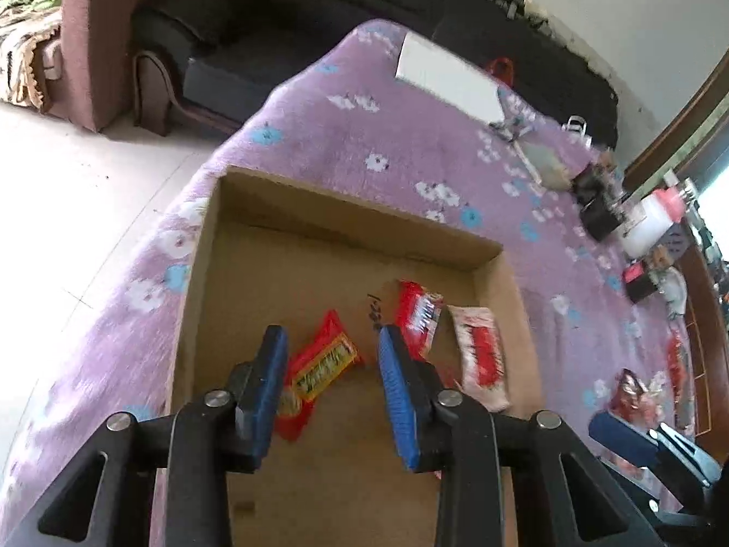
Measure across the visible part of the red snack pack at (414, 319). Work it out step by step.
True span ≈ 2.4 cm
Edges: (395, 318), (437, 322)
Span in the image = √((437 − 395)² + (322 − 318)²) = 42 px
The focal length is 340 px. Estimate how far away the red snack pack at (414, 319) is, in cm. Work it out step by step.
Distance = focal length × true span / span in the image = 340 × 2.4 / 42 = 19.4 cm
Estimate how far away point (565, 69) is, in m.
1.057
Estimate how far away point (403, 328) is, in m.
0.179
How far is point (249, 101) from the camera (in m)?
0.931
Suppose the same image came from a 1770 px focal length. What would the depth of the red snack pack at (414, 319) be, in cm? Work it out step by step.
Distance = focal length × true span / span in the image = 1770 × 2.4 / 42 = 101.1 cm
